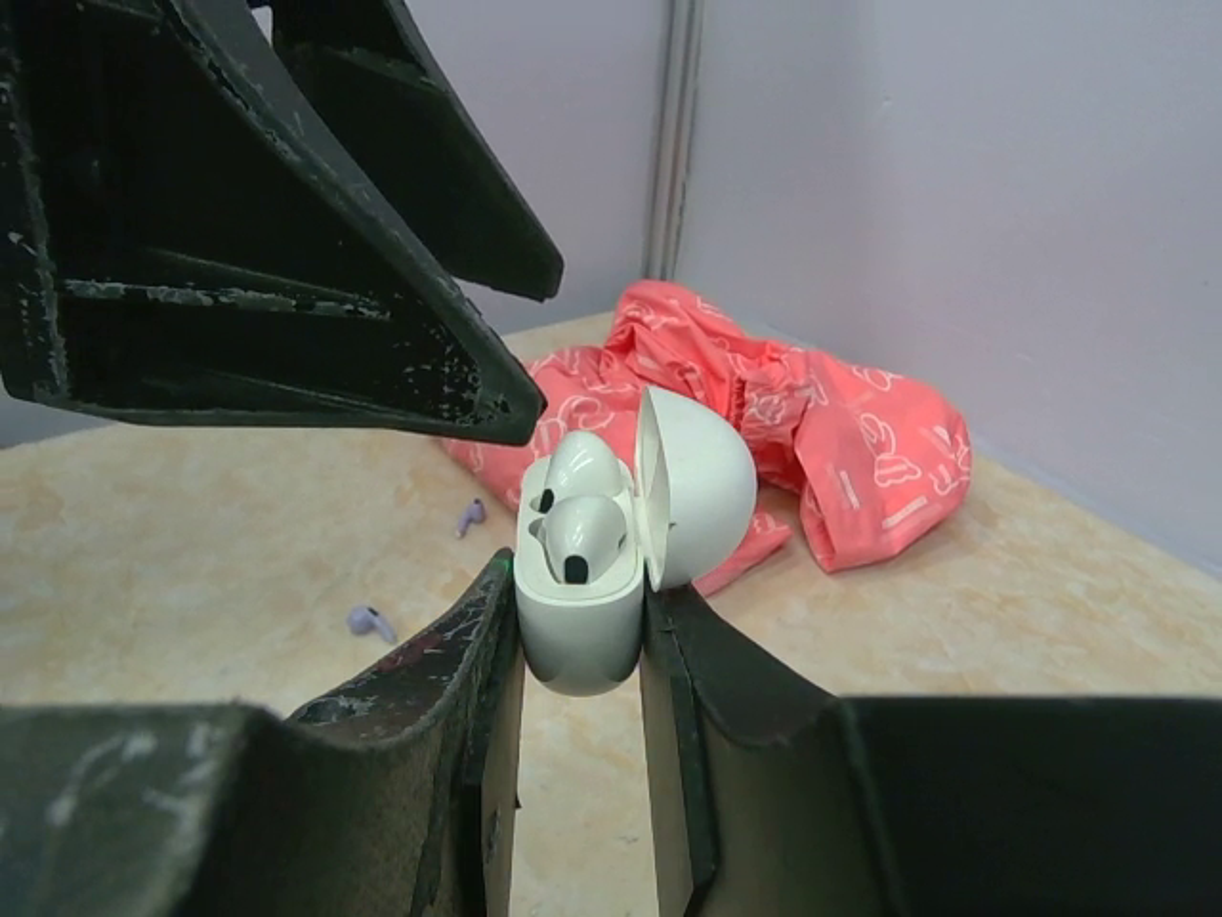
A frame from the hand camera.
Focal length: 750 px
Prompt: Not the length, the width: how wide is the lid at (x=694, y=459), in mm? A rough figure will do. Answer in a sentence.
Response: The width of the lid at (x=694, y=459) is 19 millimeters.

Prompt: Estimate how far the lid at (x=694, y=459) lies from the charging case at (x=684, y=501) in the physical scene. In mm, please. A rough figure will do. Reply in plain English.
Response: Straight-line distance, the charging case at (x=684, y=501) to the lid at (x=694, y=459): 8 millimeters.

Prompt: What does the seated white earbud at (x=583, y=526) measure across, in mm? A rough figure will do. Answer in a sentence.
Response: Edge to edge, the seated white earbud at (x=583, y=526) spans 13 millimeters.

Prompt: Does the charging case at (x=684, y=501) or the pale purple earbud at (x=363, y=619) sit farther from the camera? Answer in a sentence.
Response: Of the charging case at (x=684, y=501) and the pale purple earbud at (x=363, y=619), the one sitting further away is the pale purple earbud.

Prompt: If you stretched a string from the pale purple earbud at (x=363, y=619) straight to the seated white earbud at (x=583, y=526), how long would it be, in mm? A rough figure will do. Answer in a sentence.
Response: distance from the pale purple earbud at (x=363, y=619) to the seated white earbud at (x=583, y=526) is roughly 362 millimeters

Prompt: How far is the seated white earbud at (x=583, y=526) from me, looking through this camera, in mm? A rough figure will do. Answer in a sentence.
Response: From the viewpoint of this photo, the seated white earbud at (x=583, y=526) is 115 millimeters away.

